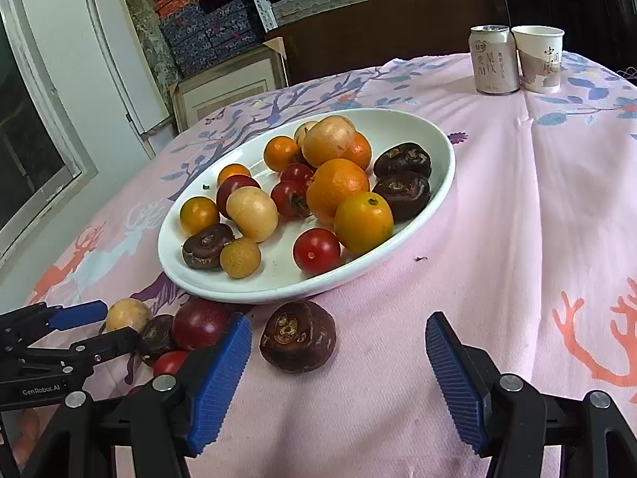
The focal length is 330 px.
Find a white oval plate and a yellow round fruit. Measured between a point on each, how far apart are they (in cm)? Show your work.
White oval plate: pixel (392, 122), depth ≈ 31.0 cm
Yellow round fruit: pixel (362, 218), depth ≈ 18.8 cm
Gap in the image plane ≈ 10.9 cm
Depth gap = 31.0 − 18.8 = 12.2 cm
Straight-line distance = √(gap in the image plane² + depth gap²) = √(10.9² + 12.2²) = 16.4 cm
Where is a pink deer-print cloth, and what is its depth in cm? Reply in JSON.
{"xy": [590, 247], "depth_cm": 15.7}
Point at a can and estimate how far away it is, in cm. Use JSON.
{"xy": [490, 42], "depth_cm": 33.1}
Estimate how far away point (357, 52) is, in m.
1.101
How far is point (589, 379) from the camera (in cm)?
10.9
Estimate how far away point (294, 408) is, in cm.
15.1
